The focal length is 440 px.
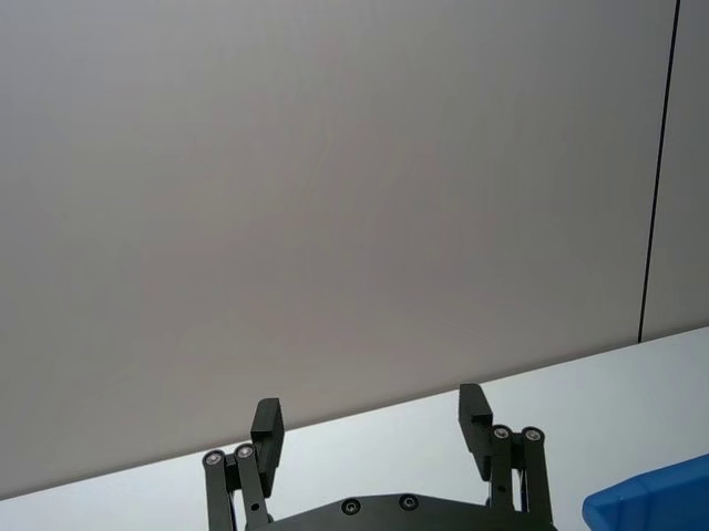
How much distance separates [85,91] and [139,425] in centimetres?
36.4

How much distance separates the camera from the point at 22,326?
1.444 feet

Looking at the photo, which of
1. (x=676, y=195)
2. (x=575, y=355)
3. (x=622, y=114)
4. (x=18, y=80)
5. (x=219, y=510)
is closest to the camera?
(x=219, y=510)

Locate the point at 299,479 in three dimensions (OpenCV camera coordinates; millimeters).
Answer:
(-62, 238, 468)

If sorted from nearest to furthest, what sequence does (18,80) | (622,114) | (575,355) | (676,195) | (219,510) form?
(219,510)
(18,80)
(622,114)
(676,195)
(575,355)

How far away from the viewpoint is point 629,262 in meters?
0.53

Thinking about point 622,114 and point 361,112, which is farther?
point 622,114

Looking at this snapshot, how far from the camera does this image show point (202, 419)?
51.5 centimetres

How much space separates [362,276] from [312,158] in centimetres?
13.8

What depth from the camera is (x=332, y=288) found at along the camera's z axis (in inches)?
18.85

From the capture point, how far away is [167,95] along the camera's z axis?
383mm

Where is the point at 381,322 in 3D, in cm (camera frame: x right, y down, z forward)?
(2.9, 7.3, 50.6)

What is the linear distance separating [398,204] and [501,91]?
0.15m

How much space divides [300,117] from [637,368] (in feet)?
1.64

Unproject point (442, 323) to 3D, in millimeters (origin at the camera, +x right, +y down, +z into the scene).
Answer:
(102, 77, 520)

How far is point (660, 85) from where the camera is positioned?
454mm

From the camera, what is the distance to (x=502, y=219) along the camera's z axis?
0.48 meters

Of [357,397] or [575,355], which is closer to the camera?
[357,397]

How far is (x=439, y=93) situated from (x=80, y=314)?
42.4 cm

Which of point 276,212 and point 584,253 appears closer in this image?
point 276,212

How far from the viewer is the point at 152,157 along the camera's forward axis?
0.40m

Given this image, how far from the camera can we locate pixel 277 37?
0.38 metres

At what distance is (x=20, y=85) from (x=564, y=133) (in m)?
0.51
